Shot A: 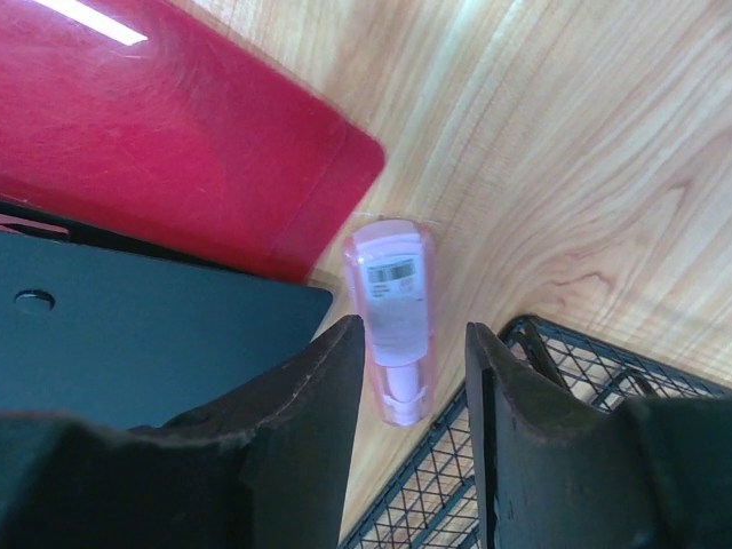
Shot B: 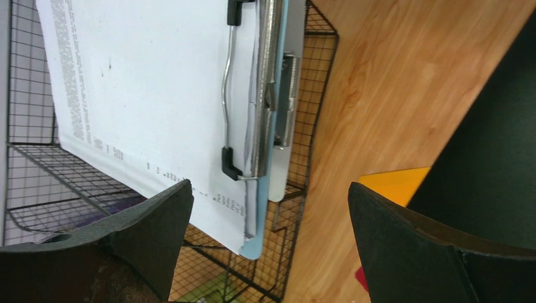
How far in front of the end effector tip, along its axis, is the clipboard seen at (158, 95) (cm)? around 7.4 cm
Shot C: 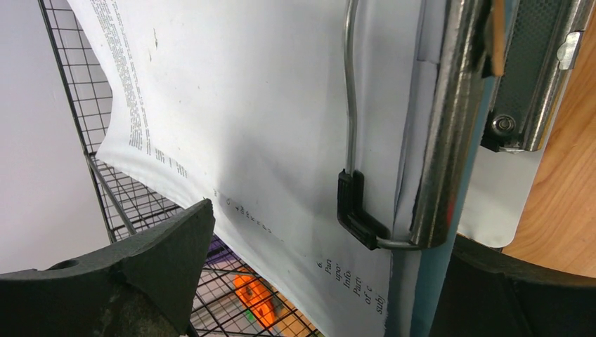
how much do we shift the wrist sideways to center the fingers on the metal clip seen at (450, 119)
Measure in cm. right 2.9 cm
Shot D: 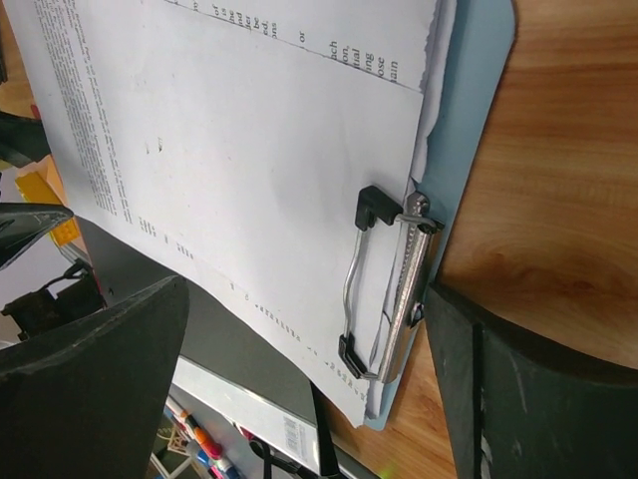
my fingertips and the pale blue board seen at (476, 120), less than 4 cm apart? no
